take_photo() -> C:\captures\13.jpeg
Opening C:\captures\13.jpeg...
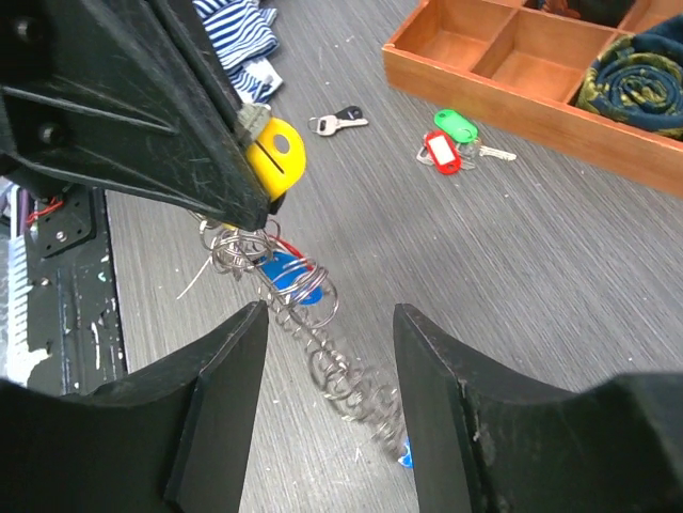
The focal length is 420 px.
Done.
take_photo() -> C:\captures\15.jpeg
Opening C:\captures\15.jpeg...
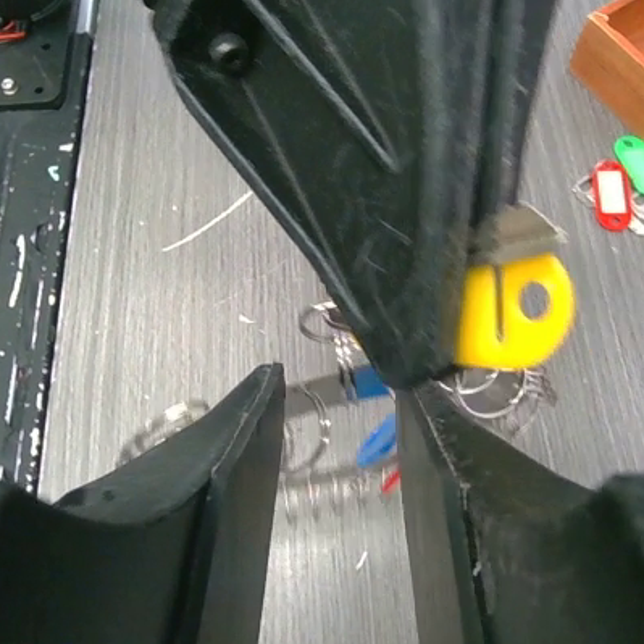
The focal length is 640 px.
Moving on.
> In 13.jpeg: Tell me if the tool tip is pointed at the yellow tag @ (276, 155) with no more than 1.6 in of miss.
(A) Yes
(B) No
B
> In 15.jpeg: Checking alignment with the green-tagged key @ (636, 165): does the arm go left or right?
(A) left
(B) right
B
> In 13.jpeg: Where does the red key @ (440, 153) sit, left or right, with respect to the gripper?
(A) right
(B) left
A
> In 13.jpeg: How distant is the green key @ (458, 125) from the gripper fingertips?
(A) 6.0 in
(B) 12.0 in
B
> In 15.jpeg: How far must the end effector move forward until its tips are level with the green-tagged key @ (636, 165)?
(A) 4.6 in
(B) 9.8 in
B
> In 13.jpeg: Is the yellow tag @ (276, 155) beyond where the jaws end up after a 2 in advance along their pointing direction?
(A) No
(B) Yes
A
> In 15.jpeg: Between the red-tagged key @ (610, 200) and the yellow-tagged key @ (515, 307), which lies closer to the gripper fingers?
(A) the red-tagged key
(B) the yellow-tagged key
B
